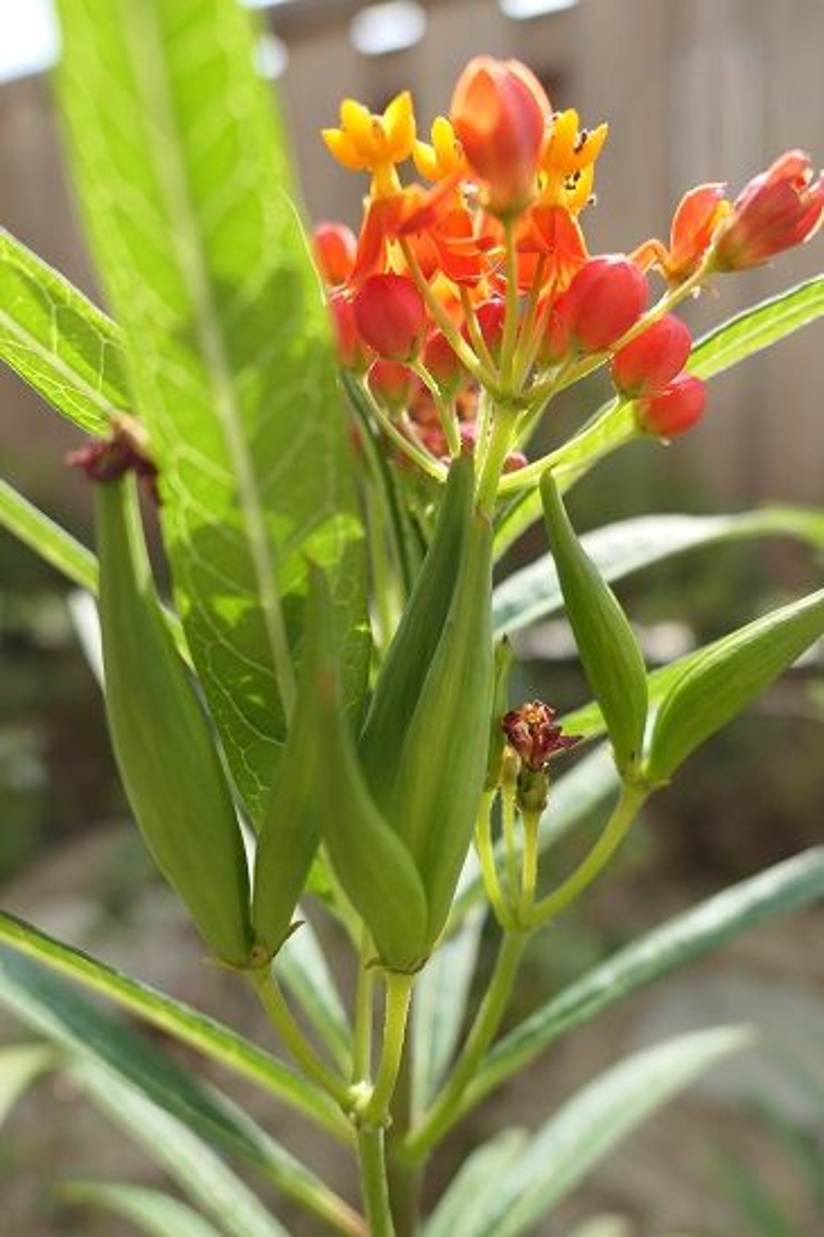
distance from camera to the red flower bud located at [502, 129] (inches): 6.3
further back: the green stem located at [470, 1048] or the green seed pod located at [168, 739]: green stem
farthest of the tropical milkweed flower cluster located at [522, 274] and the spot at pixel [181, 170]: tropical milkweed flower cluster located at [522, 274]
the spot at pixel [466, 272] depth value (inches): 6.8
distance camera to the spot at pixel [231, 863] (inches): 6.3
